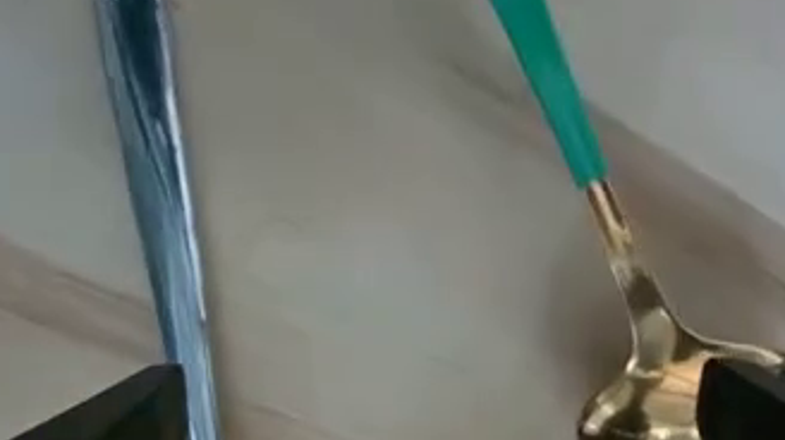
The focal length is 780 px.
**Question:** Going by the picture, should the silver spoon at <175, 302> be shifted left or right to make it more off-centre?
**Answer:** left

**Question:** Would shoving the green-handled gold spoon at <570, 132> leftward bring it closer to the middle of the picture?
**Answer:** yes

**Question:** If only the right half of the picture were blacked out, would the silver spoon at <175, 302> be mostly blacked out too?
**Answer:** no

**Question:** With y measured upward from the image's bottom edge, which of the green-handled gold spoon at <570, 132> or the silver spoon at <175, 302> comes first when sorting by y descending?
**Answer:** the green-handled gold spoon

